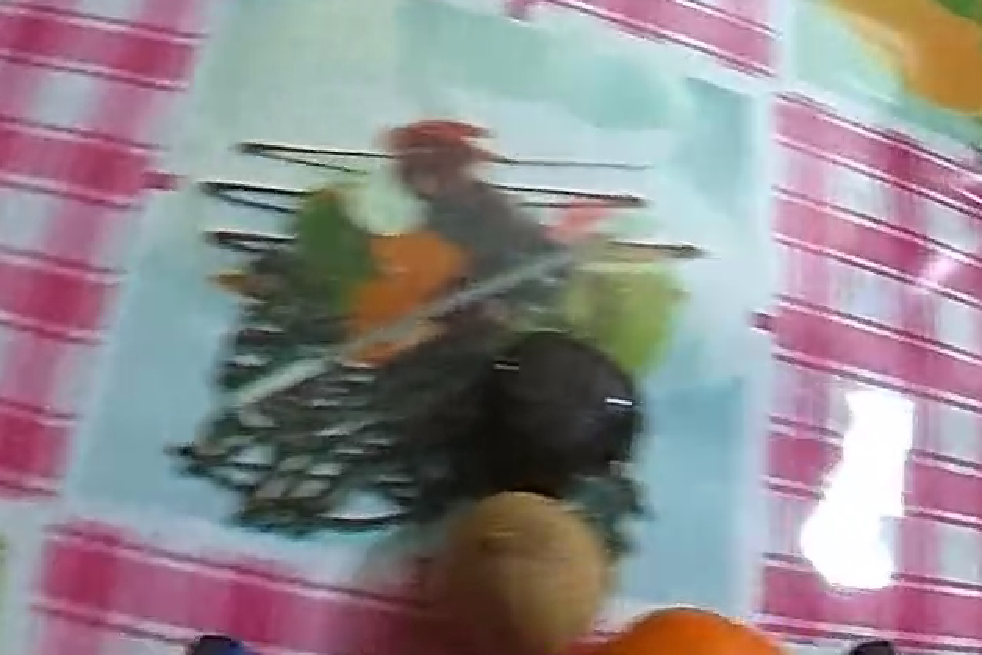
Query: which way does the small brown kiwi seen at column 516, row 577 move in the image to get to the dark plum seen at column 560, row 402, up or down?
Result: Up.
Query: Is the small brown kiwi seen at column 516, row 577 slimmer than 40 millimetres?
Result: Yes.
